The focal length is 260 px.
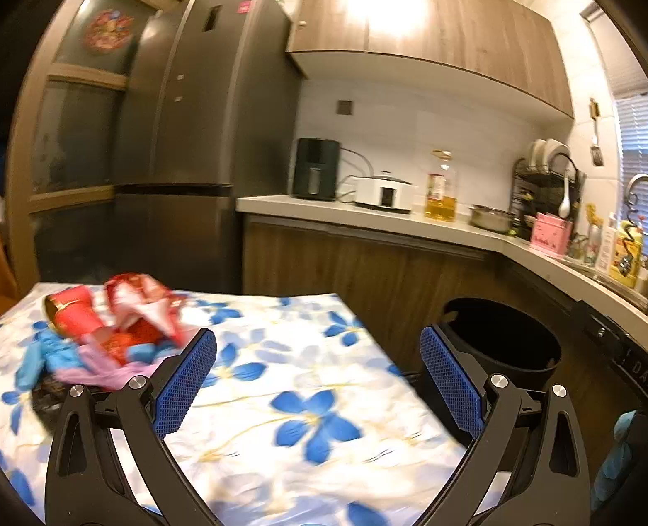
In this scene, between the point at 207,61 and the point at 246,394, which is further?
the point at 207,61

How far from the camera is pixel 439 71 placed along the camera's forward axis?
833mm

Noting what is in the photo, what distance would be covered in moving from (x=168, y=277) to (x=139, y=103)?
813 mm

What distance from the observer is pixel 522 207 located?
1.082m

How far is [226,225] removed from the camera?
84.5 centimetres

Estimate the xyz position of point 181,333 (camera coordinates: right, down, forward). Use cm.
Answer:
(-15.5, 7.7, 23.7)

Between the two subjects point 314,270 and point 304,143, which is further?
point 304,143

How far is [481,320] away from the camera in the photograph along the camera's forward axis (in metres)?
0.406

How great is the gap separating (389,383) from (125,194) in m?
1.239

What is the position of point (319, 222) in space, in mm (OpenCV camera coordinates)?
(-17, -141, 864)

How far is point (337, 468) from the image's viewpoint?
6.63 inches

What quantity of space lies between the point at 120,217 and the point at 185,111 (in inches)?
24.27

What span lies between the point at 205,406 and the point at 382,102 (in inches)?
58.48

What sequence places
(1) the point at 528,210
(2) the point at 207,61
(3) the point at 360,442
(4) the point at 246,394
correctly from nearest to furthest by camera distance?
1. (3) the point at 360,442
2. (4) the point at 246,394
3. (2) the point at 207,61
4. (1) the point at 528,210

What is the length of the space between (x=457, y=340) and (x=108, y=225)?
4.809 feet

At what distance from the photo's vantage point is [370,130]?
4.034ft

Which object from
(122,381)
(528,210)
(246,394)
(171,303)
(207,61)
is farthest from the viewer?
(528,210)

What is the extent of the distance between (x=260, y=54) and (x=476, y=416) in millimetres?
1131

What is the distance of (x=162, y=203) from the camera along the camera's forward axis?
2.694 feet

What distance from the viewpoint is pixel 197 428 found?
0.178 meters

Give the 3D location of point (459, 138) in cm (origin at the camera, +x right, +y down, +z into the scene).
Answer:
(76.1, -68.7, 113.6)

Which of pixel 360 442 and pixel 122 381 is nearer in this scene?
pixel 122 381

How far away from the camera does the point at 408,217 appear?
2.959ft
